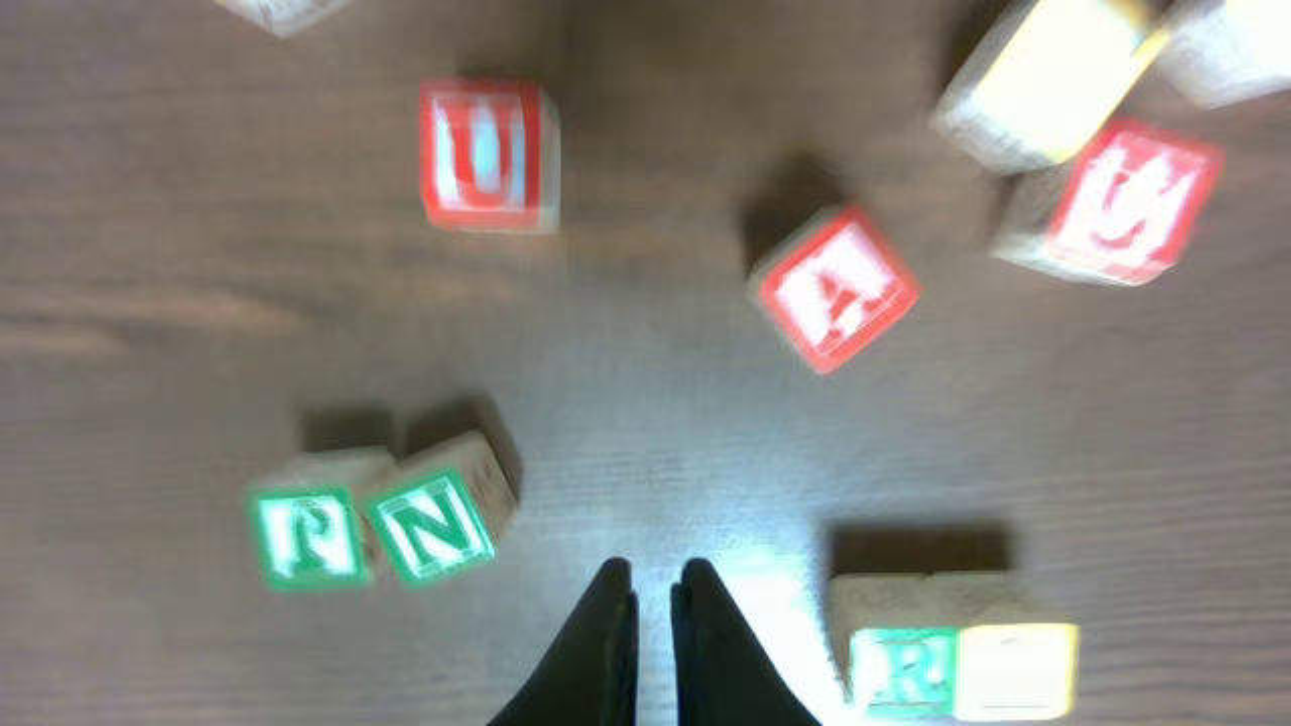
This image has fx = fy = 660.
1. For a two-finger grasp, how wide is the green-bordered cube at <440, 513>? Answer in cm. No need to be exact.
approximately 4 cm
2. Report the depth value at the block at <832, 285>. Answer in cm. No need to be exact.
approximately 17 cm
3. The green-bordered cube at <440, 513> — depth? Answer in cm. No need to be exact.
approximately 18 cm
